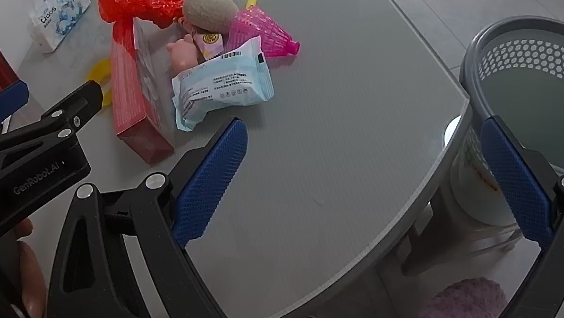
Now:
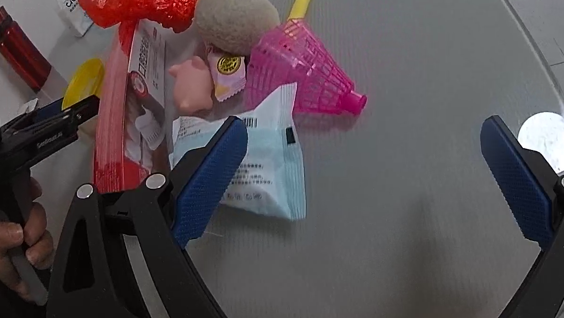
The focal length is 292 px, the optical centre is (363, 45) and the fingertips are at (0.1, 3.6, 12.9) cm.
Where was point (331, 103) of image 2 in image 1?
[280, 49]
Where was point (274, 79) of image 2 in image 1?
[246, 36]
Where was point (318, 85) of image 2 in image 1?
[271, 38]
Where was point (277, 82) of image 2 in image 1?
[248, 37]
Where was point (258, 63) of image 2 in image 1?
[236, 27]
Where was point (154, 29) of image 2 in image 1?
[141, 29]
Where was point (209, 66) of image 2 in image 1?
[195, 42]
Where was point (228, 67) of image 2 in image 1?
[211, 39]
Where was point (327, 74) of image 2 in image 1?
[276, 31]
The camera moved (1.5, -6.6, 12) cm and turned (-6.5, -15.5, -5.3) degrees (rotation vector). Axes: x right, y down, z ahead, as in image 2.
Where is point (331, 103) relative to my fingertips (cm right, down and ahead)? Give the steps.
In image 1: (280, 49)
Lens distortion: small
Corrected for the turn = (280, 49) rotated by (6.5, 15.5, 5.3) degrees = (362, 12)
Shift in y = 12 - 103 = -91 px
Pixels from centre = 12 - 45 = -33 px
Depth = (focal length * move down - pixels from centre * move ahead) / shift = (292 * (-6.6) - (-33) * 12) / (-91) = (-1927.2 - (-396)) / (-91) = -1531.2 / (-91) = 16.8 cm
Right of the camera = (x - centre x) * depth / focal length = (331 - 363) * 16.8 / 292 = -1.8 cm
Down from the camera = (y - centre y) * depth / focal length = (103 - 45) * 16.8 / 292 = 3.3 cm
From the fingertips = (right, down, depth) - fingertips = (-1.8, 3.3, 16.8) - (0.1, 3.6, 12.9) = (-1.9, -0.3, 3.9) cm
Between the fingers? no
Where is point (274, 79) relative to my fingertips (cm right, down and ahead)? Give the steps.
In image 1: (246, 36)
Lens distortion: small
Corrected for the turn = (246, 36) rotated by (6.5, 15.5, 5.3) degrees = (332, -3)
Shift in y = -3 - 79 = -82 px
Pixels from centre = -3 - 45 = -48 px
Depth = (focal length * move down - pixels from centre * move ahead) / shift = (292 * (-6.6) - (-48) * 12) / (-82) = (-1927.2 - (-576)) / (-82) = -1351.2 / (-82) = 16.5 cm
Right of the camera ≈ -5.2 cm
Down from the camera ≈ 2.0 cm
From the fingertips = (right, down, depth) - fingertips = (-5.2, 2.0, 16.5) - (0.1, 3.6, 12.9) = (-5.3, -1.6, 3.6) cm
Between the fingers? no
